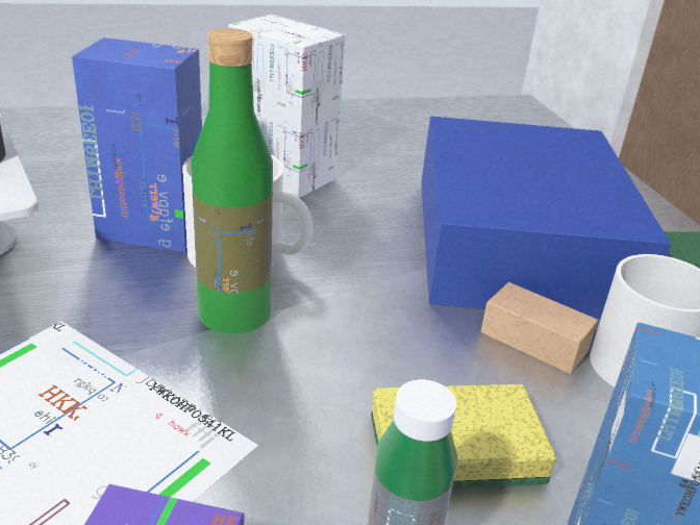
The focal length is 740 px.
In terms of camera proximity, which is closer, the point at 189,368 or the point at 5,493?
the point at 5,493

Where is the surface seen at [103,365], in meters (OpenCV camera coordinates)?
(-0.184, 0.077, 0.552)

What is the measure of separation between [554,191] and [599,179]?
0.193 feet

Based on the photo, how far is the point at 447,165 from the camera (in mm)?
702

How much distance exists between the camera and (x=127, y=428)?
0.500m

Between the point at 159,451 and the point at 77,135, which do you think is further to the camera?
the point at 77,135

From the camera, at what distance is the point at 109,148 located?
651mm

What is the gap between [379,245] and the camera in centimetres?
73.4

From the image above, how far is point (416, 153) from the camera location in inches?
36.58

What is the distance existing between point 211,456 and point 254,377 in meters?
0.082

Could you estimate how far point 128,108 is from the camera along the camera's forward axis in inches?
24.71

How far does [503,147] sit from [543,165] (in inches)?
1.94

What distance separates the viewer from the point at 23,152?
853 millimetres

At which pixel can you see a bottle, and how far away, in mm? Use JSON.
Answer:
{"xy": [232, 194], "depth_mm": 527}

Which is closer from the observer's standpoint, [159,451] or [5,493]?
[5,493]

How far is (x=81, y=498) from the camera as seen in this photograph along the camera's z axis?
0.449m

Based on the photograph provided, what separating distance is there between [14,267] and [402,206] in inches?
15.43

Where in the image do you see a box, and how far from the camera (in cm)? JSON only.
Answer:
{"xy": [298, 97], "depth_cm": 74.5}

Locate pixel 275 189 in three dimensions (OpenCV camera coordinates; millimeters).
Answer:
(-65, -64, 646)
